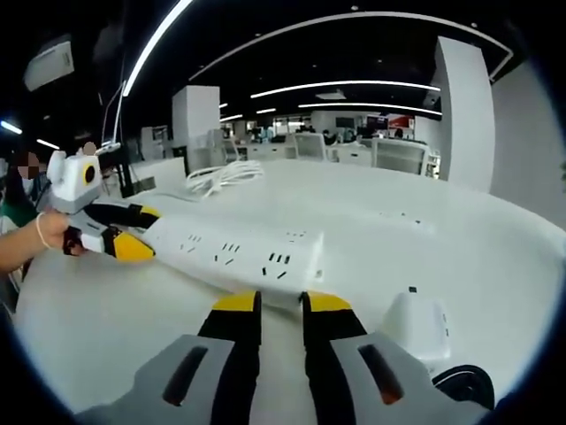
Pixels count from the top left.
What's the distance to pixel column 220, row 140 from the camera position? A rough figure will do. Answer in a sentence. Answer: The estimated depth of pixel column 220, row 140 from the camera is 3.5 metres.
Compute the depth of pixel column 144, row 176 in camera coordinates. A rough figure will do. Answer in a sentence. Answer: The z-distance from the camera to pixel column 144, row 176 is 1.6 metres.
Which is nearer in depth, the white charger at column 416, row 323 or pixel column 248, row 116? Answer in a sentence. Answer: Looking at the white charger at column 416, row 323 and pixel column 248, row 116, the camera sits closer to the white charger at column 416, row 323.
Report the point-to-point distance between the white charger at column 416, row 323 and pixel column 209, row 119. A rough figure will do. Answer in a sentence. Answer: Going straight from the white charger at column 416, row 323 to pixel column 209, row 119 covers 4.8 metres.
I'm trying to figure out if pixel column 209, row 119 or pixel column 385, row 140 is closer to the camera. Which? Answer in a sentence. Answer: Pixel column 209, row 119 and pixel column 385, row 140 differ in depth, and the closer of them is pixel column 385, row 140.
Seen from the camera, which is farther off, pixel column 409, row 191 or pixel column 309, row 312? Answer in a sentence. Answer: Checking pixel column 409, row 191 against pixel column 309, row 312, the farther from the camera turns out to be pixel column 409, row 191.
